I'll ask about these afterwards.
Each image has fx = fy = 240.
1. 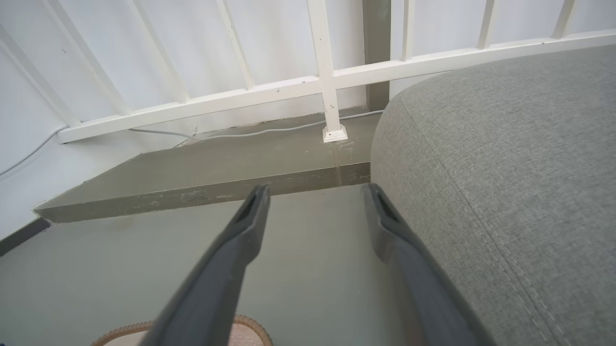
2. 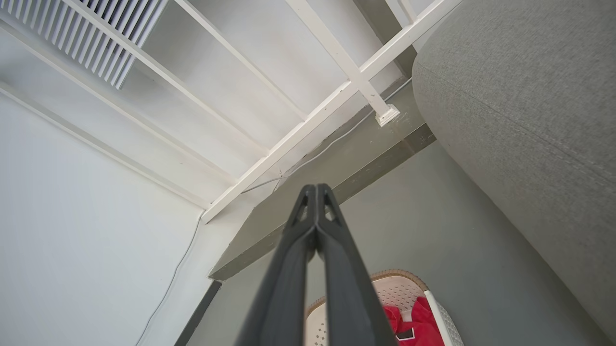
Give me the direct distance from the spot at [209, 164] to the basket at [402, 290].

0.736 m.

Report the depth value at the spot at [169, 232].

0.969 m.

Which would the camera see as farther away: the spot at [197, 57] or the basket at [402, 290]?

The spot at [197, 57].

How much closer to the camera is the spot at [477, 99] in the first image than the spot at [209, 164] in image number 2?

0.634 m.

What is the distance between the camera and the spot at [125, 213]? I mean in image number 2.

0.882 m.

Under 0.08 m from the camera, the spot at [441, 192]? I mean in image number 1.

Nope.

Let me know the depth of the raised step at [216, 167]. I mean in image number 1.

0.714 m.

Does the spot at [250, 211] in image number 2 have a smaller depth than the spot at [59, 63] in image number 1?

Nope.

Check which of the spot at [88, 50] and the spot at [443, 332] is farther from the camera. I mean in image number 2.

The spot at [88, 50].

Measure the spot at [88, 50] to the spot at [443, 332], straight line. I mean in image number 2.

1.099 m.

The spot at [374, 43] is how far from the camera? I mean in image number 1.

0.707 m.

